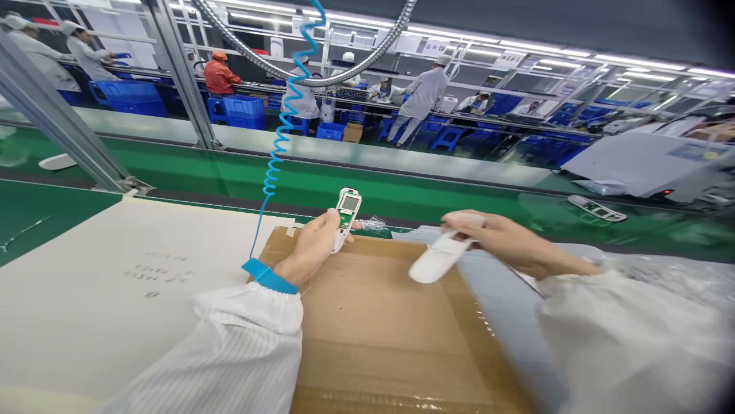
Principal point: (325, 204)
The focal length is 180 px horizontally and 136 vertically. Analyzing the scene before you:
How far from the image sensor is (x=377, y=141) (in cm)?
407.6

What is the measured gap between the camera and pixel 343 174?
692 millimetres

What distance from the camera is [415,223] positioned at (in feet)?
1.41

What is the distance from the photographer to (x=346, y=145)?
10.200 ft

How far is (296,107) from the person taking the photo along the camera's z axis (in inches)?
112.15

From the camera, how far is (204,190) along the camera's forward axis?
0.92 meters

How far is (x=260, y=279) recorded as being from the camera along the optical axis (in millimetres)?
207

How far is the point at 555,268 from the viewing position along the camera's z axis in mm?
192

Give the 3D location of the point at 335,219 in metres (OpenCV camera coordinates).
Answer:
(0.015, 0.030, 0.278)

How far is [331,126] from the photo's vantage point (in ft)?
9.46

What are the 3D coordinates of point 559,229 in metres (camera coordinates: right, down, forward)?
(1.314, 0.183, 1.000)

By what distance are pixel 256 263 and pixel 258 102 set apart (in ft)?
11.42

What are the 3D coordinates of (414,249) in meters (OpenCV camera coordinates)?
(0.180, 0.119, 0.363)
